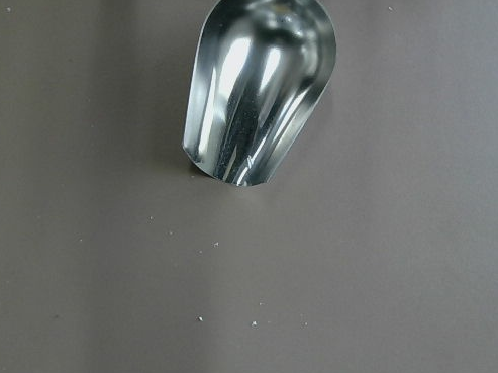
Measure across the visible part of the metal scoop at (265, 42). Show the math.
True size ~ 9.6 cm
Endpoints: (201, 30), (335, 57)
Apparent size = sqrt((335 - 201)**2 + (57 - 30)**2) = 137 px
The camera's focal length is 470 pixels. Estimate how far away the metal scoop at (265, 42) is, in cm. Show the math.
Distance from the camera = focal length * true size / apparent size = 470 * 9.6 / 137 = 32.9 cm
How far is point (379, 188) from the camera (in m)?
0.356
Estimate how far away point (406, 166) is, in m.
0.358
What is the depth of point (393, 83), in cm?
36.5
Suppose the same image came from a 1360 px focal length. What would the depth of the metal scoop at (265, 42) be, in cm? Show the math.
Distance from the camera = focal length * true size / apparent size = 1360 * 9.6 / 137 = 95.3 cm
